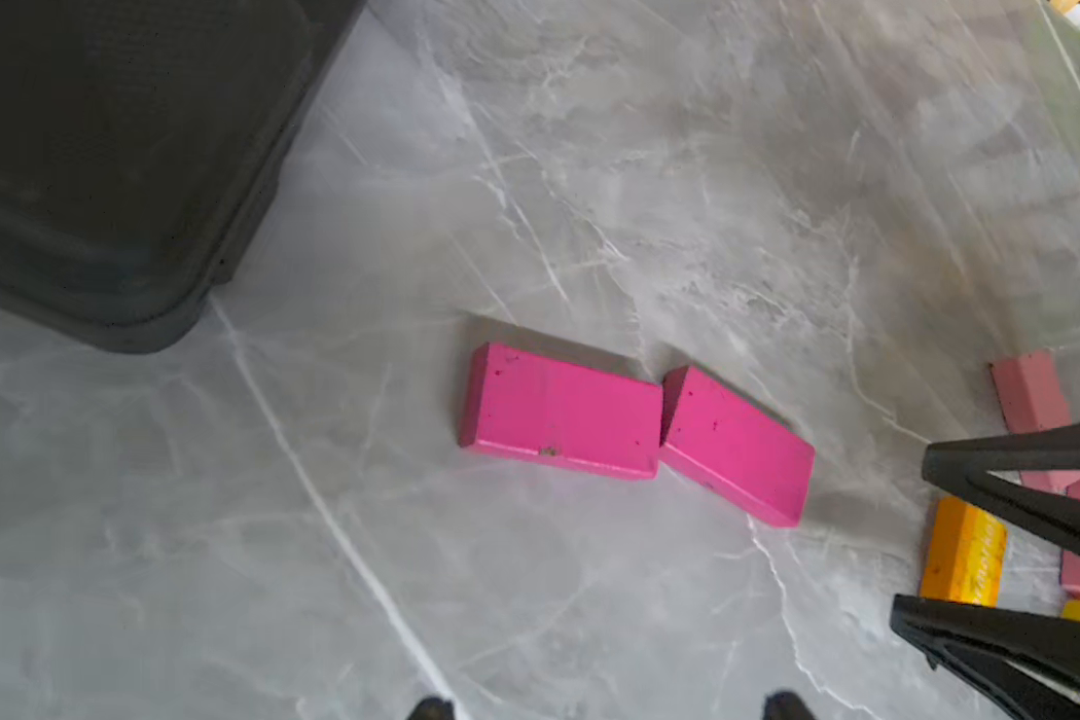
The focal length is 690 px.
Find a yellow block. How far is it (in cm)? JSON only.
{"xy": [971, 540], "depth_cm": 28.1}
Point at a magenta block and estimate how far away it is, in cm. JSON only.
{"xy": [724, 445], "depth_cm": 23.1}
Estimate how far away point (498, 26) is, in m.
0.238
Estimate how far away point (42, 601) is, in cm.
15.1
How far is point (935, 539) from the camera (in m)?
0.289
